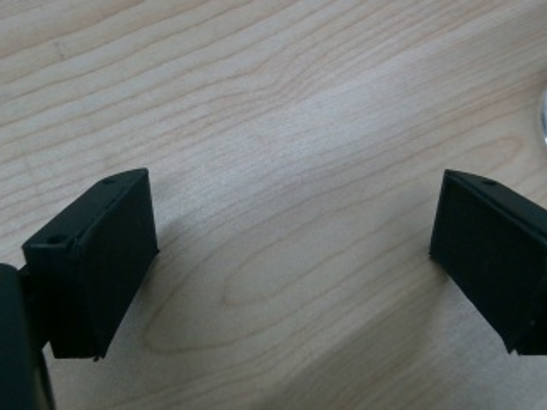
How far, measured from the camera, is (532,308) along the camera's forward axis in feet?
0.223

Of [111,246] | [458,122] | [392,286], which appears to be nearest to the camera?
[111,246]

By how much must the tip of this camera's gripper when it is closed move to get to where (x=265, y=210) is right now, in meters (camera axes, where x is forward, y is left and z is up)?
(0.001, 0.007, -0.006)

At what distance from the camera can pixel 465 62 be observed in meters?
0.133

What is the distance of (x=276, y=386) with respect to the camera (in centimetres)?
9.1

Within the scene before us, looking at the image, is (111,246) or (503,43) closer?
(111,246)

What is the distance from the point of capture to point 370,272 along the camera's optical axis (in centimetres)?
10.2

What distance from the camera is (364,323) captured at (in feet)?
0.318

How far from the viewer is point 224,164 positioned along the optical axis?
115mm

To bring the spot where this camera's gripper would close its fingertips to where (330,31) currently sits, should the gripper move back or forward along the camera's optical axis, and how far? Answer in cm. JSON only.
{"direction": "forward", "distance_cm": 3.0}

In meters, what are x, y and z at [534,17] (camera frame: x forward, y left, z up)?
(0.143, -0.101, 0.073)

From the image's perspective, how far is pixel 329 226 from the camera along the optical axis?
10.8 centimetres

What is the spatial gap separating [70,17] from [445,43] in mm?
140

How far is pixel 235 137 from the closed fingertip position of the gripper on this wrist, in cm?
2.7

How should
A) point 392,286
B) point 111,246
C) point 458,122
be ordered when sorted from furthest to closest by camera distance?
1. point 458,122
2. point 392,286
3. point 111,246

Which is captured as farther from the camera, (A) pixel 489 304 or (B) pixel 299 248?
(B) pixel 299 248

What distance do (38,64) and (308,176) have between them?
103 mm

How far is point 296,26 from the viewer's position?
0.138 metres

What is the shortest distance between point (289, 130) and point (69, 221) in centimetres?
7.2

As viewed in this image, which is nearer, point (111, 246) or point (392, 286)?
point (111, 246)

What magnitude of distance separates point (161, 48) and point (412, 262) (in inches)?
4.37

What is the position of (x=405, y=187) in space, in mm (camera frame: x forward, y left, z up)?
(113, -40, 5)

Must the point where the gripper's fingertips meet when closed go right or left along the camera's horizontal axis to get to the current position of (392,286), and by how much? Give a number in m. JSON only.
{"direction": "right", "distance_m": 0.028}

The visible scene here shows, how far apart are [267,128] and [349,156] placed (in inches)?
1.09

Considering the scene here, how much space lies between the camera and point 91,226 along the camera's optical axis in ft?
0.223

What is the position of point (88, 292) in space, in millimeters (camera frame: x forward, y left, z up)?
(66, 33, -16)
